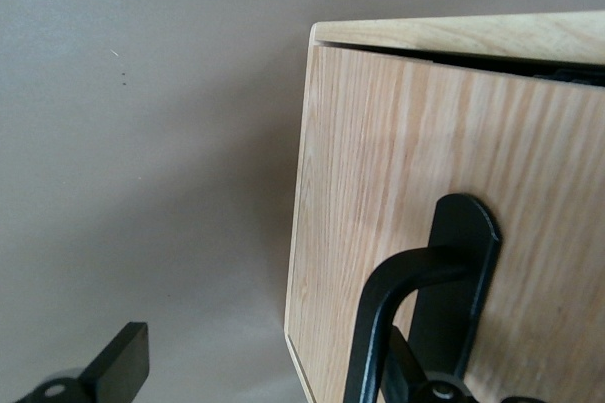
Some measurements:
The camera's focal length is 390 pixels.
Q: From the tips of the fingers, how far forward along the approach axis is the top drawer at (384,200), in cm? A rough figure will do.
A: 6
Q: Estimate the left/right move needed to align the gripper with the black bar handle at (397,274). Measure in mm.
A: right: 52
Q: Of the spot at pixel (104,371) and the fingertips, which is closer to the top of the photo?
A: the fingertips
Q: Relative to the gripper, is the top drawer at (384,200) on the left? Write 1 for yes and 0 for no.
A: 0
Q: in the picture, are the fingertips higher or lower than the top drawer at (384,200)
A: lower
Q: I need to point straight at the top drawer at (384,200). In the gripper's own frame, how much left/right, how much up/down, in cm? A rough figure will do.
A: right: 7, up: 4
